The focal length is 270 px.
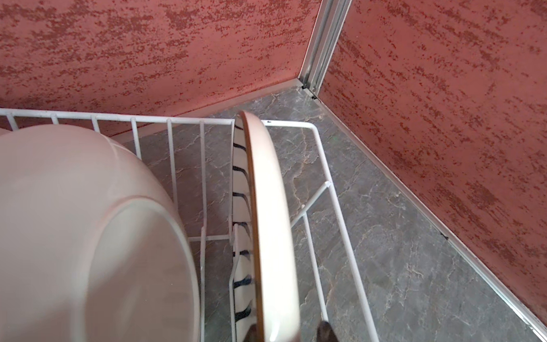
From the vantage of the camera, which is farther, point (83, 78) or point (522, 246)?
point (522, 246)

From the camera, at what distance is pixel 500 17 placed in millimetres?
294

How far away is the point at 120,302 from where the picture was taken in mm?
131

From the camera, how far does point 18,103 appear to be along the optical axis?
10.70 inches

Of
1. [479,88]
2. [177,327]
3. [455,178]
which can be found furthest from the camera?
[455,178]

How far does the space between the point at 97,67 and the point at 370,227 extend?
350 mm

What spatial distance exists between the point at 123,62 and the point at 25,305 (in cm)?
27.1

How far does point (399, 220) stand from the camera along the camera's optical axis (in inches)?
13.97

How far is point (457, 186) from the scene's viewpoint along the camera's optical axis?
393 mm

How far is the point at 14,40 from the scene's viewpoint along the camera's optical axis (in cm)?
24.0

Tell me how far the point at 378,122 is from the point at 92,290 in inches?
17.74

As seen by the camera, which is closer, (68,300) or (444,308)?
(68,300)

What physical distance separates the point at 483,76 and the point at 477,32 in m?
0.05

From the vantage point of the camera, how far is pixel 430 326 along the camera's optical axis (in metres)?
0.28

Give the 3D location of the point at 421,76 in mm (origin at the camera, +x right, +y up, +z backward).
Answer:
(210, 124, -381)

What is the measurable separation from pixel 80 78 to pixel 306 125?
0.23 metres

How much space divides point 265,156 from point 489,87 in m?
0.36

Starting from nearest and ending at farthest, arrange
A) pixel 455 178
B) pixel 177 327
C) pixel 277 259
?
pixel 277 259
pixel 177 327
pixel 455 178

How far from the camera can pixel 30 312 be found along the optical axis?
9.6 centimetres

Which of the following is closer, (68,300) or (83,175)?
(68,300)

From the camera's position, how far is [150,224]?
17.1 cm

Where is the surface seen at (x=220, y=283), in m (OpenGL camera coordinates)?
(-0.051, -0.104, -0.266)

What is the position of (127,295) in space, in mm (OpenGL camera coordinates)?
(-73, -59, -138)
